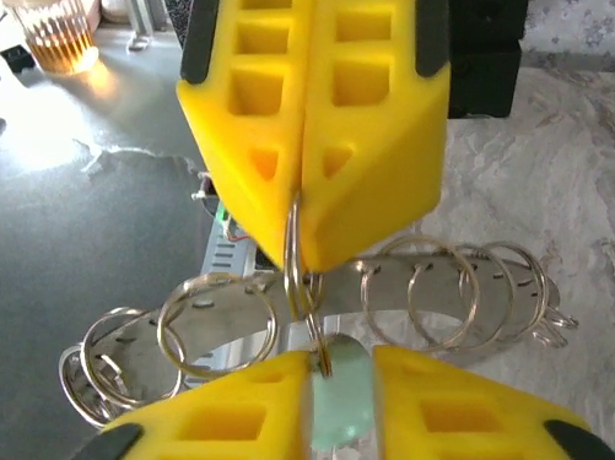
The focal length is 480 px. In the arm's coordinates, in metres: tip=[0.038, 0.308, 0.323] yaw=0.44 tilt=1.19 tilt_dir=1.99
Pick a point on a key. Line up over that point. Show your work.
Key: pixel (341, 401)
Going straight down, the gripper lands at: (342, 376)
Gap right in the picture ≈ 0.001 m
Gap up in the picture ≈ -0.004 m
Picture right, in the arm's axes = (cos(yaw), sin(yaw)) = (cos(0.44), sin(0.44)) = (0.905, 0.426)
Picture up, in the arm's axes = (-sin(yaw), cos(yaw)) = (-0.426, 0.905)
Move = gap right · picture right + gap up · picture up = 0.001 · (0.905, 0.426) + (-0.004) · (-0.426, 0.905) = (0.003, -0.003) m
New position = tip + move = (0.038, 0.308) + (0.003, -0.003) = (0.041, 0.305) m
Length of the move = √(0.003² + (-0.003)²) = 0.004 m
Already lined up (within 0.02 m)? 0.004 < 0.02, so yes
